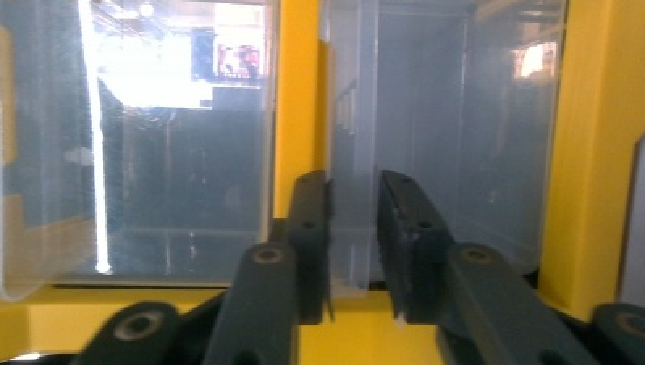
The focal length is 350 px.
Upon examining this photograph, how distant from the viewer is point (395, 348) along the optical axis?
0.304ft

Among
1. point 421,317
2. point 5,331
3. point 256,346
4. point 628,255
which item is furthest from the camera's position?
point 628,255

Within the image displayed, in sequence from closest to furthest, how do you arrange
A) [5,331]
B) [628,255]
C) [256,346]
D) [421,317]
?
1. [256,346]
2. [421,317]
3. [5,331]
4. [628,255]

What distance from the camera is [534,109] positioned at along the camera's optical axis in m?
0.12

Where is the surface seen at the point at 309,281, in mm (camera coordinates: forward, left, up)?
(72, 3, -20)

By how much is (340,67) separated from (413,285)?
0.06 metres

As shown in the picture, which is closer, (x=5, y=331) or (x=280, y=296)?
(x=280, y=296)

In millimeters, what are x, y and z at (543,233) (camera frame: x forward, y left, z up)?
(124, -78, -18)

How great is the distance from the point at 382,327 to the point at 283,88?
7.2 cm

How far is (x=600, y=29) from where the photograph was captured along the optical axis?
0.10 metres

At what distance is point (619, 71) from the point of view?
10.6 cm

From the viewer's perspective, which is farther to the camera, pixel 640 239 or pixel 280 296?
pixel 640 239

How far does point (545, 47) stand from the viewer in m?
0.12

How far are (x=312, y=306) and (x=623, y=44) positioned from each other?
0.388 feet

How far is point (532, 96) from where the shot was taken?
0.12 meters

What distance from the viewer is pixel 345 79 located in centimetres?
9.1

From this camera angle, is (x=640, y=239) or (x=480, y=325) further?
(x=640, y=239)

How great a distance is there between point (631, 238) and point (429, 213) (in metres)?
0.09

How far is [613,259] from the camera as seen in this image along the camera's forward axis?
11.6 cm

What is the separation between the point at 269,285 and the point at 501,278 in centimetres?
4.2

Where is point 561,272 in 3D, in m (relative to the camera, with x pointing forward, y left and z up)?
(0.115, -0.079, -0.029)

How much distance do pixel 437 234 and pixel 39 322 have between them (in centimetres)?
10.5

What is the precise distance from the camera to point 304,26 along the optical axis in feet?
0.33
